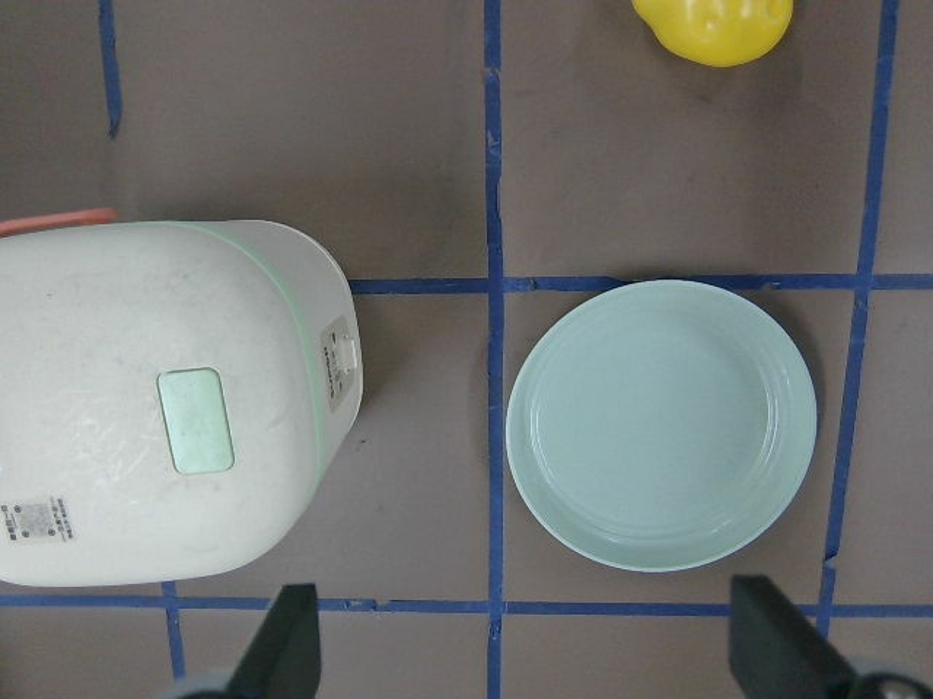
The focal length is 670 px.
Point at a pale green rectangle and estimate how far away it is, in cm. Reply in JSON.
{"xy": [196, 423], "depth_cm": 28.1}
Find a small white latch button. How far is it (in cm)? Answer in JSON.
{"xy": [344, 357], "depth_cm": 37.8}
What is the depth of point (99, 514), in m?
0.291
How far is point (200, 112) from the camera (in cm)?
43.3
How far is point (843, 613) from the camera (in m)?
0.490
